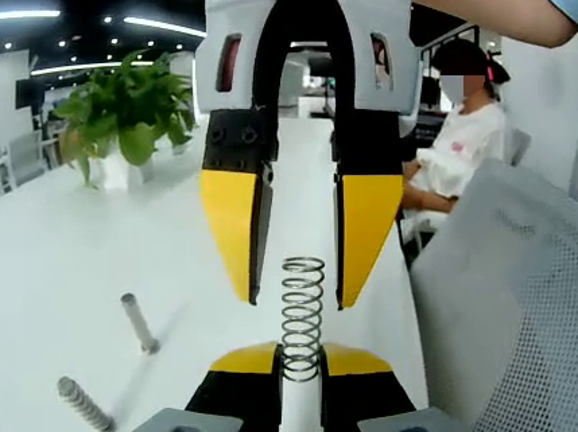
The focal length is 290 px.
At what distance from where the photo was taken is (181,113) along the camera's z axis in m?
0.617

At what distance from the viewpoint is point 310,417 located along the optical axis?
157 mm

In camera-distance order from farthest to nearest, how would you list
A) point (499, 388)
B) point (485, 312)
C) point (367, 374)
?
point (485, 312) → point (499, 388) → point (367, 374)

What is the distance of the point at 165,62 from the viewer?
519 mm

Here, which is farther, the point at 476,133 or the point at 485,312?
the point at 476,133

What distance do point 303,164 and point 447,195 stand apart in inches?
20.00

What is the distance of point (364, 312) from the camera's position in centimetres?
25.0

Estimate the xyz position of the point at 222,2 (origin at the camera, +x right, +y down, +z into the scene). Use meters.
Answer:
(-0.027, -0.086, 0.089)

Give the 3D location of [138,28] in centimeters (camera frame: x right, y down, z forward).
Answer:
(-275.8, -343.1, 384.8)

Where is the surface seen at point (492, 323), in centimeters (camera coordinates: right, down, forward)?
(15.7, 8.3, 16.8)

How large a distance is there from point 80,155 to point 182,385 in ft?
1.925

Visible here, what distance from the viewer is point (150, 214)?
449mm

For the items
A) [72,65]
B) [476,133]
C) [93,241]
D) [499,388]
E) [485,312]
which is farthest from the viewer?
[72,65]

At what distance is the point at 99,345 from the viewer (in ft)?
0.656

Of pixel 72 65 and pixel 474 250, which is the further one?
pixel 72 65

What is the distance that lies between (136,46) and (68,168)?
205.07 inches

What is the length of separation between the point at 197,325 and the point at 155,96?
0.458m

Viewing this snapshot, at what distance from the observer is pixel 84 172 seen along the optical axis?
0.531 metres

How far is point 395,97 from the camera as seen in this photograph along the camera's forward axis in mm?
86

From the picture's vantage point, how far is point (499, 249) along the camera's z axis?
19.1 centimetres

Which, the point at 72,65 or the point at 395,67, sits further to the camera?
the point at 72,65

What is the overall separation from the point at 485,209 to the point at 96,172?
2.375ft

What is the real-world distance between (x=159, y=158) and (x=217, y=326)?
74.9 cm
